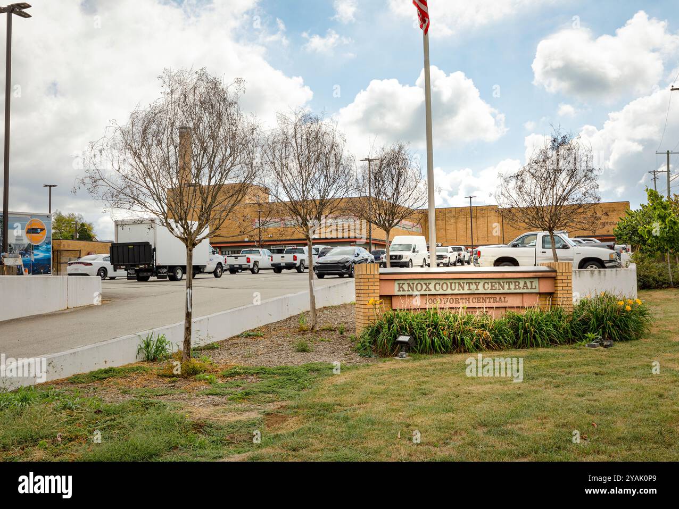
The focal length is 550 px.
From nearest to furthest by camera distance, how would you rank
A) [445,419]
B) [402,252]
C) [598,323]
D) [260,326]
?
1. [445,419]
2. [598,323]
3. [260,326]
4. [402,252]

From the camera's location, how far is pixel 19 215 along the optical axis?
22.4 metres

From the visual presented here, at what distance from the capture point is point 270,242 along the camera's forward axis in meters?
62.9

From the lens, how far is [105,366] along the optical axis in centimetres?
855

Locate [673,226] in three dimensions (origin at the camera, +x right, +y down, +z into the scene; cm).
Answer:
(1199, -99, 1970)

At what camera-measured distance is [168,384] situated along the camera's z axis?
760 cm

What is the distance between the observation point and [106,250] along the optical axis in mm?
61273

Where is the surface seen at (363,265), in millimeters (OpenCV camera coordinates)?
(457, 205, 10603)

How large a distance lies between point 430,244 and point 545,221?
9.61 metres

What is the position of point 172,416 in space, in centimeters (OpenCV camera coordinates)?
(-167, 162, 547)

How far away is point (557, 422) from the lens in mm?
5094

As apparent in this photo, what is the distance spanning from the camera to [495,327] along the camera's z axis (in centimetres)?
986

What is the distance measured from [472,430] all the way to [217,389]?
140 inches

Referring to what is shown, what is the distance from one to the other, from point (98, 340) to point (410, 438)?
22.6ft

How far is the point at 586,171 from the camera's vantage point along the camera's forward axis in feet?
65.1

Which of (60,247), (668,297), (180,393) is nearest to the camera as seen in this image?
(180,393)

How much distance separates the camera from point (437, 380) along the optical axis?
23.5 ft

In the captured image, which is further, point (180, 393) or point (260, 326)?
point (260, 326)

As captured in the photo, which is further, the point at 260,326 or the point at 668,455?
the point at 260,326

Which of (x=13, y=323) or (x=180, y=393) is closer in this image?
(x=180, y=393)

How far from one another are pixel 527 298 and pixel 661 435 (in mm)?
6434

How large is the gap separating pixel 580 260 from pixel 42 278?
17192 mm

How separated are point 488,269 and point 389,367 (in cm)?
381
